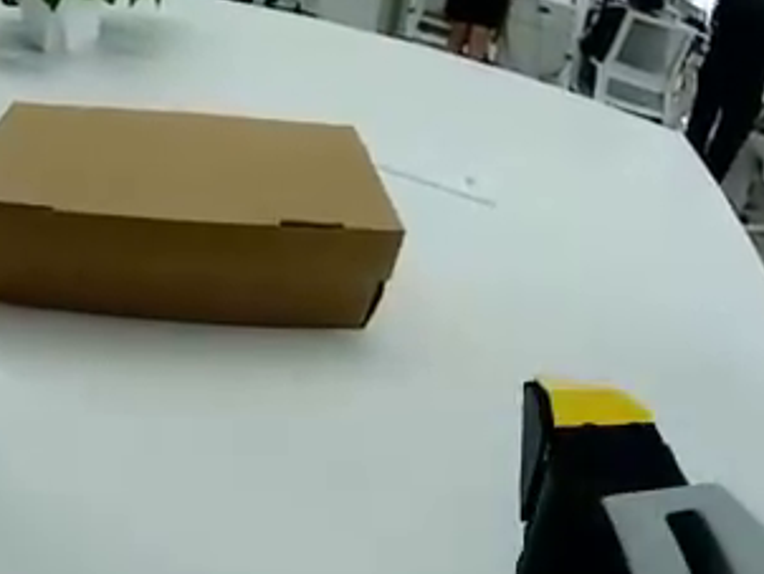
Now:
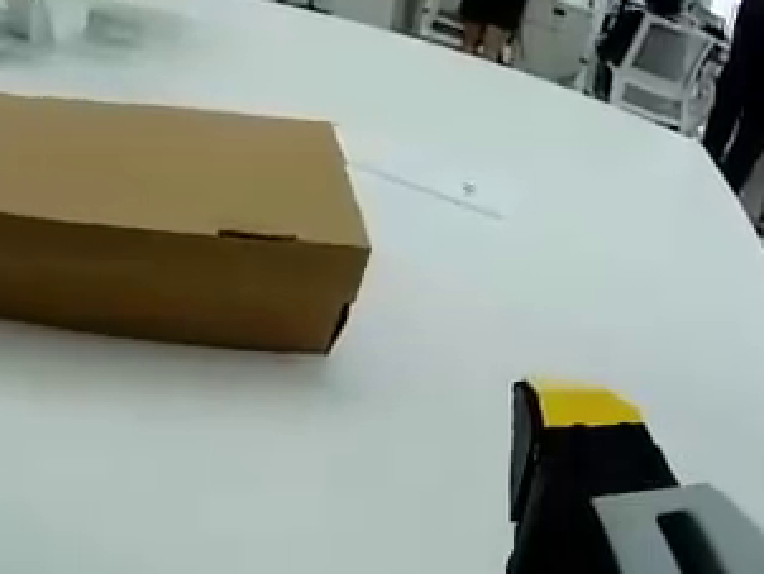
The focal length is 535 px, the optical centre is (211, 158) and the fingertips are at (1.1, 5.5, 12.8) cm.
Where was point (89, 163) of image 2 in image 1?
[150, 167]
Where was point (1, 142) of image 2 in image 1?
[60, 150]
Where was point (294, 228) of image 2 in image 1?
[339, 217]
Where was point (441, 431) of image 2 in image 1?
[463, 394]
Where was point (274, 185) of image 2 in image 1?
[312, 182]
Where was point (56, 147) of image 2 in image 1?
[117, 154]
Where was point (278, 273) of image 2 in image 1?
[320, 257]
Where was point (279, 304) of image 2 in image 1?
[319, 286]
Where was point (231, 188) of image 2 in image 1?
[273, 185]
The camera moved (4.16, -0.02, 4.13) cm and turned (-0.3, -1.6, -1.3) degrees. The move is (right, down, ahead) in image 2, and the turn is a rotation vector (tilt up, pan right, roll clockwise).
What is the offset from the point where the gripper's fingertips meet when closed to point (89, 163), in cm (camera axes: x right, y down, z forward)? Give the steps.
Same point in image 1: (150, 167)
Lens distortion: small
Without the rotation = (150, 167) rotated by (0.3, 1.6, 1.3) degrees = (165, 163)
Shift in x = 165 - 89 = 76 px
Pixels from centre = 165 - 211 = -46 px
Depth = (focal length * move right - pixels from centre * move ahead) / shift = (535 * 4.16 - (-46) * 4.13) / 76 = (2225.6 - (-189.98)) / 76 = 2415.58 / 76 = 31.8 cm
Right of the camera = (x - centre x) * depth / focal length = (89 - 211) * 31.8 / 535 = -7.3 cm
Down from the camera = (y - centre y) * depth / focal length = (163 - 158) * 31.8 / 535 = 0.3 cm
Offset = (right, down, depth) - fingertips = (-7.3, 0.3, 31.8) - (1.1, 5.5, 12.8) = (-8.4, -5.2, 19.0) cm
Between the fingers? no
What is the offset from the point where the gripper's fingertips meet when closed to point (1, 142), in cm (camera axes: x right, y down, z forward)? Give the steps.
Same point in image 1: (60, 150)
Lens distortion: too large to triangulate
Depth ≈ 33.7 cm
Right of the camera ≈ -14.0 cm
Down from the camera ≈ -1.0 cm
Offset = (right, down, depth) - fingertips = (-14.0, -1.0, 33.7) - (1.1, 5.5, 12.8) = (-15.1, -6.5, 20.9) cm
Between the fingers? no
